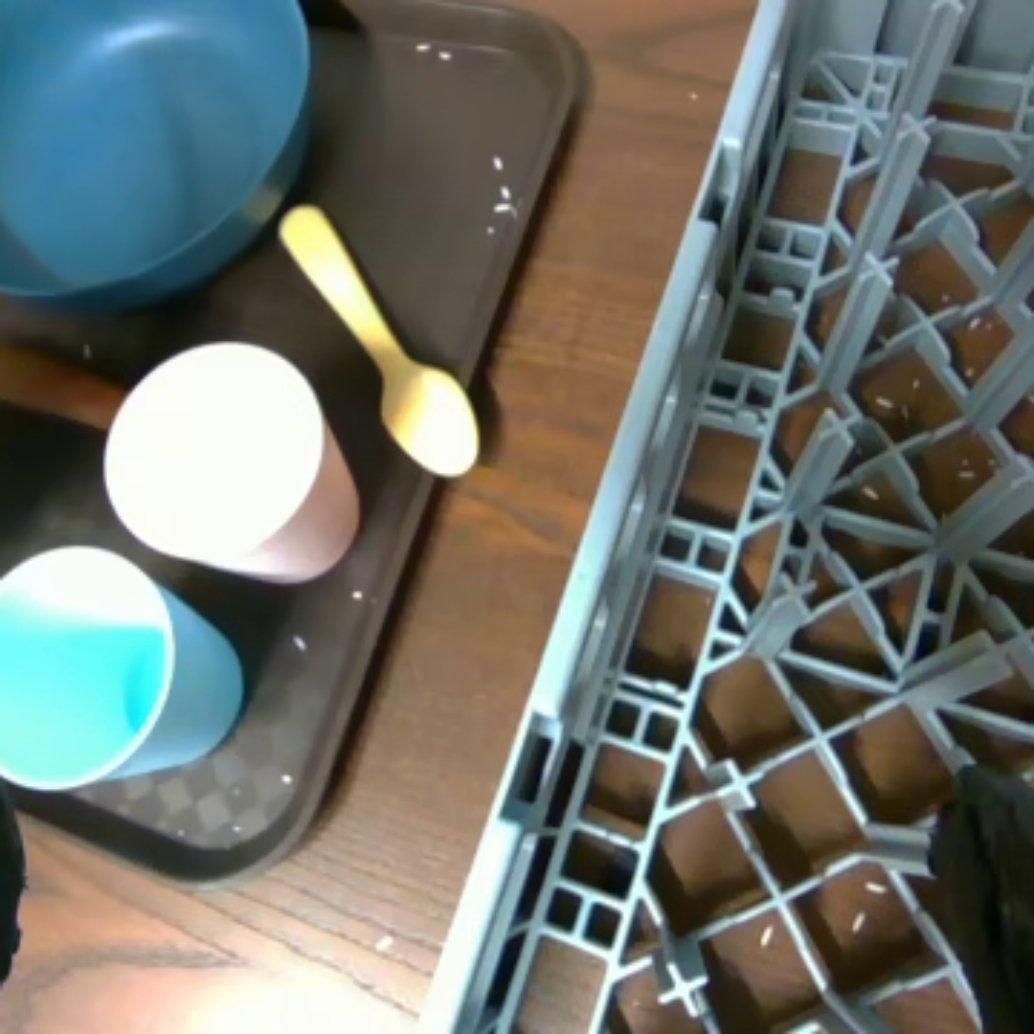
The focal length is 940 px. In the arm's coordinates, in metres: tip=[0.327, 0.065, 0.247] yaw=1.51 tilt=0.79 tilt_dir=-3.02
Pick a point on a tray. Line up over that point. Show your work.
Tray: at (446, 76)
Going straight down, the gripper lands at: (593, 853)
Gap right in the picture ≈ -0.055 m
Gap up in the picture ≈ 0.352 m
Picture right, in the arm's axes = (cos(yaw), sin(yaw)) = (cos(1.51), sin(1.51)) = (0.061, 0.998)
Picture up, in the arm's axes = (-sin(yaw), cos(yaw)) = (-0.998, 0.061)
Move = gap right * picture right + gap up * picture up = -0.055 * (0.061, 0.998) + 0.352 * (-0.998, 0.061) = (-0.355, -0.033) m
Goal = tip + move = (0.327, 0.065) + (-0.355, -0.033) = (-0.028, 0.032) m
Distance to move = sqrt((-0.355)^2 + (-0.033)^2) = 0.357 m
Lined up already (within 0.02 m)? 0.357 >= 0.02, so no
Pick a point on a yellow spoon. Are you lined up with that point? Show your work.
Yellow spoon: at (426, 412)
Going straight down, the gripper lands at: (593, 853)
Gap right in the picture ≈ -0.057 m
Gap up in the picture ≈ 0.166 m
Picture right, in the arm's axes = (cos(yaw), sin(yaw)) = (cos(1.51), sin(1.51)) = (0.061, 0.998)
Picture up, in the arm's axes = (-sin(yaw), cos(yaw)) = (-0.998, 0.061)
Move = gap right * picture right + gap up * picture up = -0.057 * (0.061, 0.998) + 0.166 * (-0.998, 0.061) = (-0.169, -0.047) m
Goal = tip + move = (0.327, 0.065) + (-0.169, -0.047) = (0.158, 0.018) m
Distance to move = sqrt((-0.169)^2 + (-0.047)^2) = 0.175 m
Lined up (within 0.02 m)? 0.175 >= 0.02, so no
